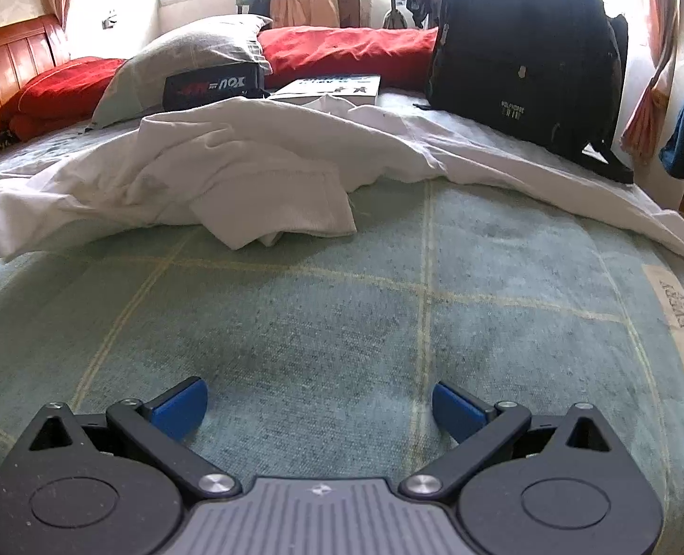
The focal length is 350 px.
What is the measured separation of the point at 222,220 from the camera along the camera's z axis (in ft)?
0.694

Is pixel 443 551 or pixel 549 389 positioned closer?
pixel 443 551

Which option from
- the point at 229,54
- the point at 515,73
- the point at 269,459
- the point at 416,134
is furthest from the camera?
the point at 229,54

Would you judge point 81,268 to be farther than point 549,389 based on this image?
Yes

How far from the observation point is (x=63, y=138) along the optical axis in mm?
589

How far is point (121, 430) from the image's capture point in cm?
6.4

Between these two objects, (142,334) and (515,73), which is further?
(515,73)

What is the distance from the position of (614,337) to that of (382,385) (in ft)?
0.519

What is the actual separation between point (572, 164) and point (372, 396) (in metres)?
0.495

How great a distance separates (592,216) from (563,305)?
6.63 inches

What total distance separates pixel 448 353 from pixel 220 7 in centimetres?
271.2

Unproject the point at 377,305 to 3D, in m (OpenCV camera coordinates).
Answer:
(0.018, 0.014, 0.182)

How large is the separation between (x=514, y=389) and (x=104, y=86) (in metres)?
1.104

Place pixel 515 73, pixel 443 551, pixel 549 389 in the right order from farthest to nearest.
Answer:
pixel 515 73, pixel 549 389, pixel 443 551

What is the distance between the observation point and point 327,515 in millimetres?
48

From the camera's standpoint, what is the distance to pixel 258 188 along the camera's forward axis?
0.214 m

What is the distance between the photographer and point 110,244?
221 mm

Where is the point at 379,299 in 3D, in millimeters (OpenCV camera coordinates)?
(20, 12, 185)

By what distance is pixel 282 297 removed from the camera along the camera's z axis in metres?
0.183

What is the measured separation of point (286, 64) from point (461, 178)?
0.640m

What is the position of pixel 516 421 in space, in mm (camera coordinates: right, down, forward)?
(45, 36, 77)

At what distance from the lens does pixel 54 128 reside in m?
0.721

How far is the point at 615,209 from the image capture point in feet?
0.916
